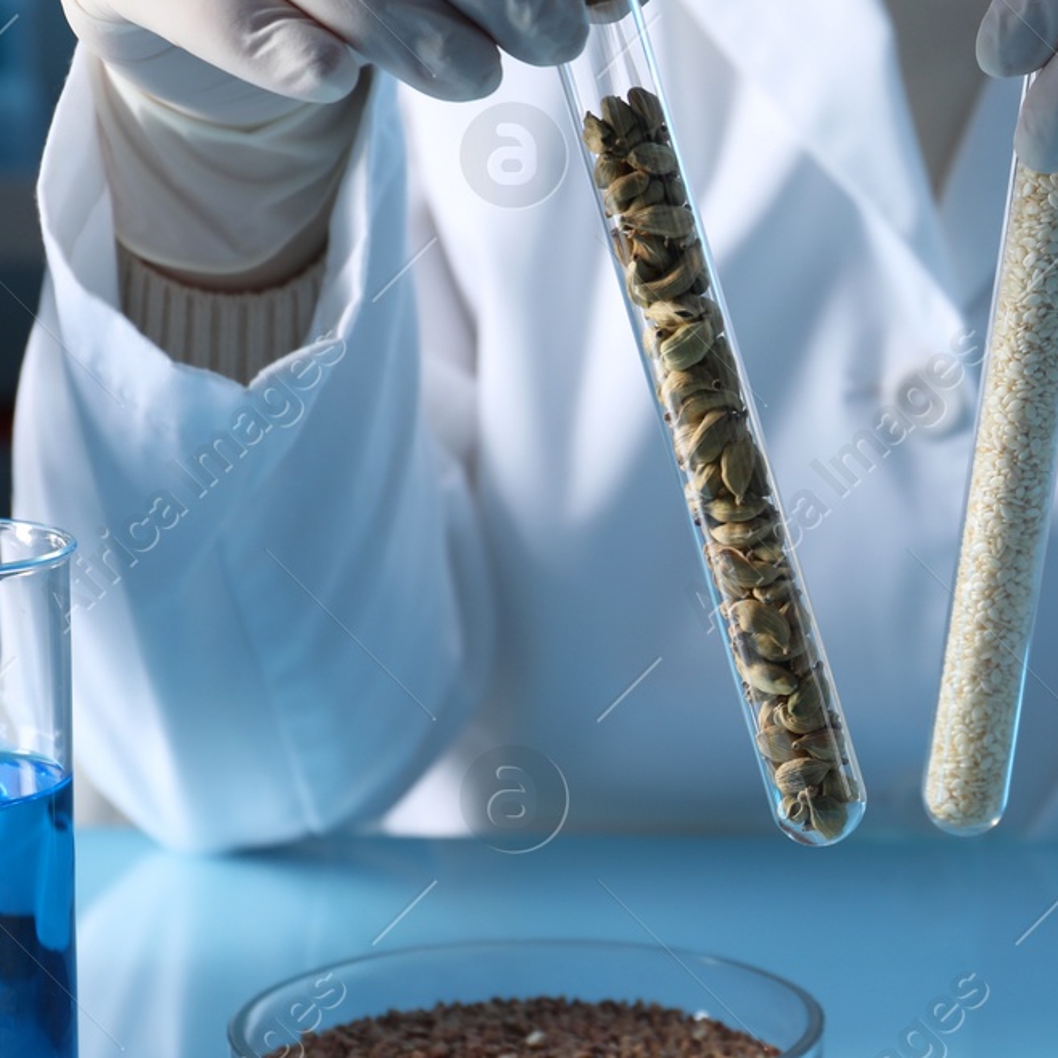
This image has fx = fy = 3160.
<question>How far back from the lens is the glass test tube at 708,426? Round it. Tell me briefly.</question>
<answer>Maybe 19 inches.</answer>
<question>How far off is the test tube with white rice at 1010,504 from whoever took this picture? Round it. Tell me briefly.</question>
<answer>I'd say 19 inches.</answer>
